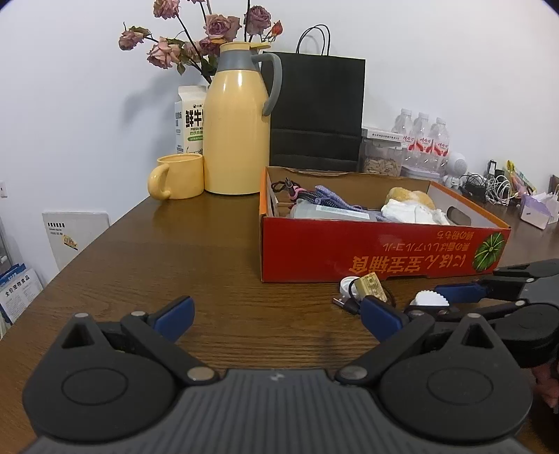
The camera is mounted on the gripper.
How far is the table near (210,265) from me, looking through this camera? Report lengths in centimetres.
Approximately 27.9 cm.
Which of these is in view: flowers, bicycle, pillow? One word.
Flowers
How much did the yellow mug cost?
The photo can't show what the yellow mug cost.
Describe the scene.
A dark brown wooden table holds an open red box filled with assorted items, with a few small objects in front of it. Behind it are a yellow jug, a yellow mug, a carton, a black bag, and some clear bottles against a pale wall. Black gripper parts show at the bottom, and part of a hand and a black device are at the right.
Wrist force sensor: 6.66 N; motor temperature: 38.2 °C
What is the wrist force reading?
The wrist force sensor reads 6.66 N.
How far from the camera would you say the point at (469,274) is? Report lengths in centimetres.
Approximately 26.7 cm.
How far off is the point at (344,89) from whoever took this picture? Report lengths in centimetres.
Approximately 53.9 cm.
